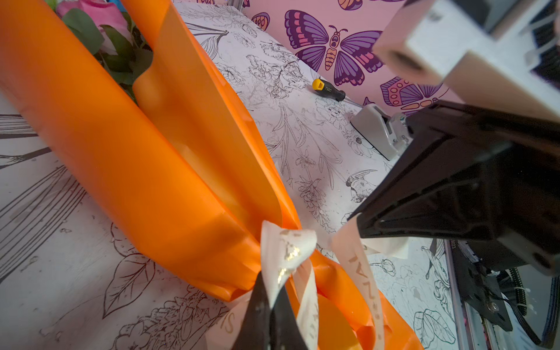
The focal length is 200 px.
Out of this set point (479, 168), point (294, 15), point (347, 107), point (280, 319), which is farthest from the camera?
point (294, 15)

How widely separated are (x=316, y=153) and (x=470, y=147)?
0.223 meters

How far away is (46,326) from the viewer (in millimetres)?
114

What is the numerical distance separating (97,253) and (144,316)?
54mm

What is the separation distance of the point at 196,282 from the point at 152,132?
0.299ft

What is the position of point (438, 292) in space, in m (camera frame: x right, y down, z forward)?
(0.223, 0.149, 0.257)

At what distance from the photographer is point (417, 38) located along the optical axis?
0.085 m

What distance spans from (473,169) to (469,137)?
1.8cm

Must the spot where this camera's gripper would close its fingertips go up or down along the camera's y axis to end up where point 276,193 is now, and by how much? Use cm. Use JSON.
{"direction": "up", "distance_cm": 3.8}

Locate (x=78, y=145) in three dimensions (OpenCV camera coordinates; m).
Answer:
(-0.108, -0.013, 0.112)

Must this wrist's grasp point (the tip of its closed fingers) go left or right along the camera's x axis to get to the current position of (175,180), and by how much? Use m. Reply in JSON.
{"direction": "left", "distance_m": 0.054}

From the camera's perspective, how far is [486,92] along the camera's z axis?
4.03 inches

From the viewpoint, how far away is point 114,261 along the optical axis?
5.66 inches

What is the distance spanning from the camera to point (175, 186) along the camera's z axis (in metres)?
0.115

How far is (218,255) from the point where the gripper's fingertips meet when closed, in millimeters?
41

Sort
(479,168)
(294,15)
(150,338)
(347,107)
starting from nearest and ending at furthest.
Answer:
1. (479,168)
2. (150,338)
3. (347,107)
4. (294,15)

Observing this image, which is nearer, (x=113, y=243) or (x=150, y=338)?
(x=150, y=338)

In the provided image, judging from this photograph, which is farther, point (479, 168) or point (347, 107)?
point (347, 107)

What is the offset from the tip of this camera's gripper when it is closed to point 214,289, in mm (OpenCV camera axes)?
(-35, 21, 34)

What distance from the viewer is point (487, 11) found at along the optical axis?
78 millimetres

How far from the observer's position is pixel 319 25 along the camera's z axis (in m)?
0.556

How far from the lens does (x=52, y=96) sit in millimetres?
106

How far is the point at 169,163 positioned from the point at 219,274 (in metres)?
0.071

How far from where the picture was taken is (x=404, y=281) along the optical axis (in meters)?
0.246

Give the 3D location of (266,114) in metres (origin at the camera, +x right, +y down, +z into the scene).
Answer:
(-0.004, -0.090, 0.334)

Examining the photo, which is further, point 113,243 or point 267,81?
point 267,81

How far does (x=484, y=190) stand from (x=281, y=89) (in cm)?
35.9
